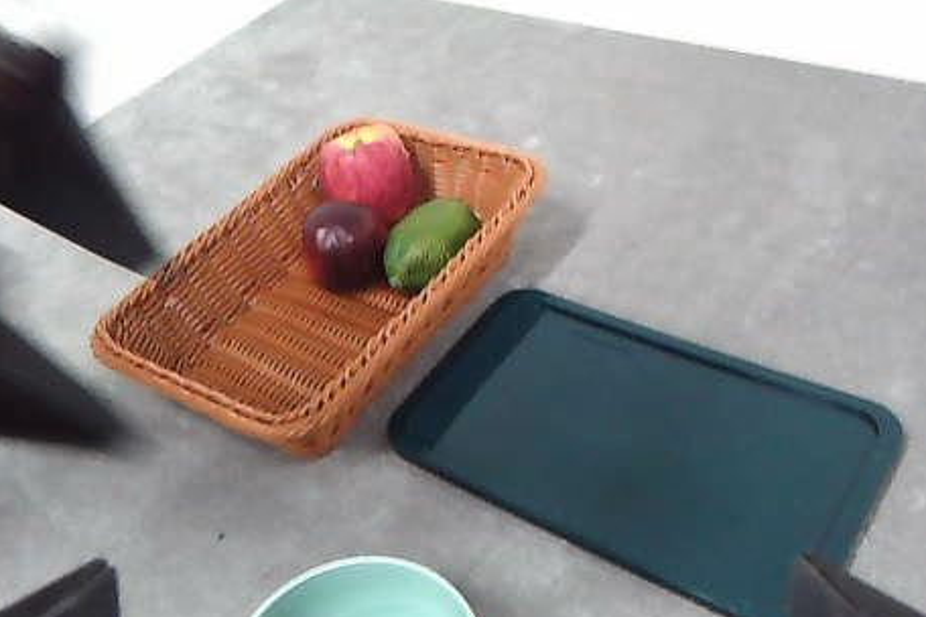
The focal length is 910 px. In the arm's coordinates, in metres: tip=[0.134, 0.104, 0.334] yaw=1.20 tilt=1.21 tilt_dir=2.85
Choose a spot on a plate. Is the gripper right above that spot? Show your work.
Plate: pixel (650, 457)
Where the gripper would land: below the picture
Gap right in the picture ~ 0.059 m
Gap up in the picture ~ 0.284 m
Picture right, in the arm's axes = (cos(yaw), sin(yaw)) = (cos(1.20), sin(1.20)) = (0.362, 0.932)
Picture up, in the arm's axes = (-sin(yaw), cos(yaw)) = (-0.932, 0.362)
Move = gap right * picture right + gap up * picture up = 0.059 * (0.362, 0.932) + 0.284 * (-0.932, 0.362) = (-0.243, 0.158) m
Goal = tip + move = (0.134, 0.104) + (-0.243, 0.158) = (-0.109, 0.262) m
Length of the move = sqrt((-0.243)**2 + 0.158**2) = 0.290 m
Lined up (within 0.02 m)? 0.290 >= 0.02, so no
